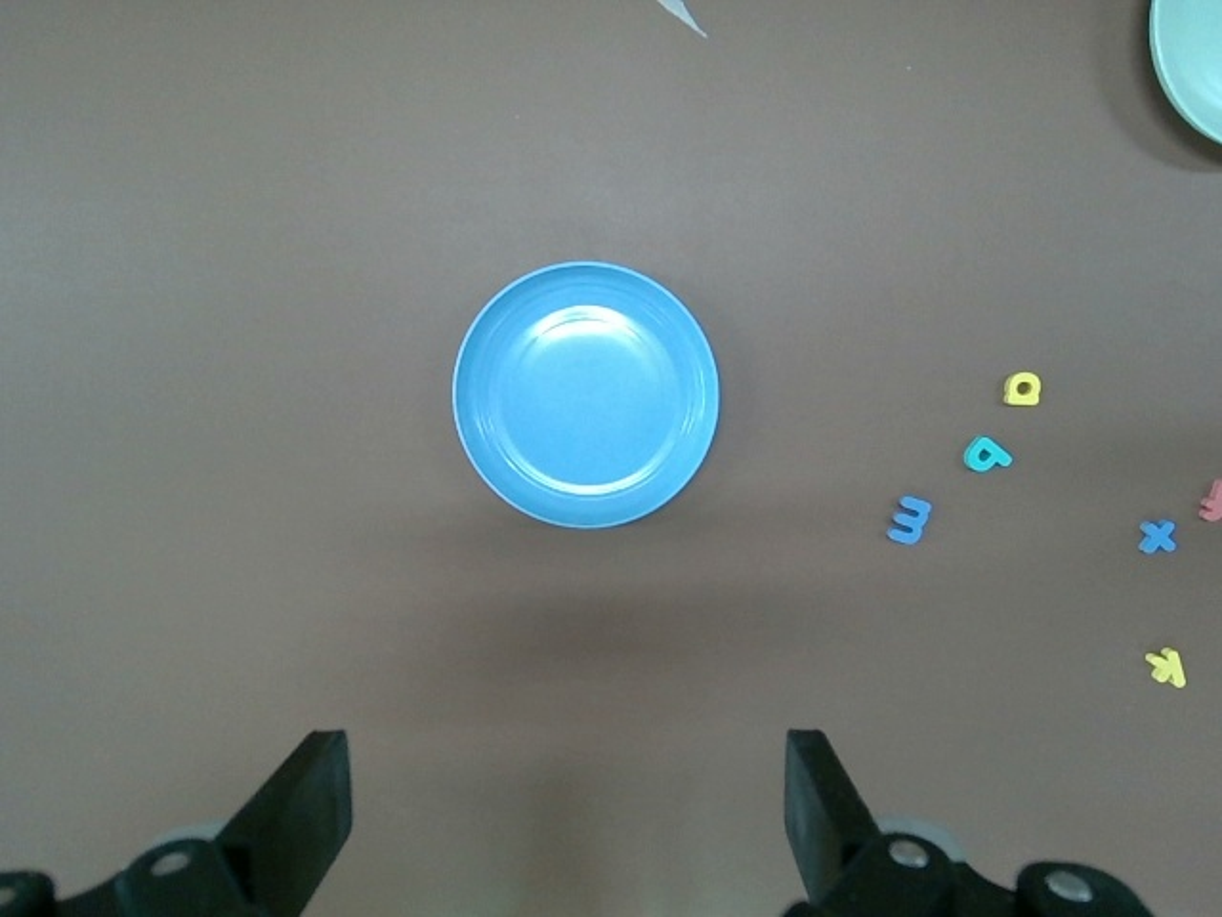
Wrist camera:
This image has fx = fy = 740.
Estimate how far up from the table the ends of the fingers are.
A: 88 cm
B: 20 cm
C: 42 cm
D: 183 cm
C
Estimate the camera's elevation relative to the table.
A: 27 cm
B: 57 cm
B
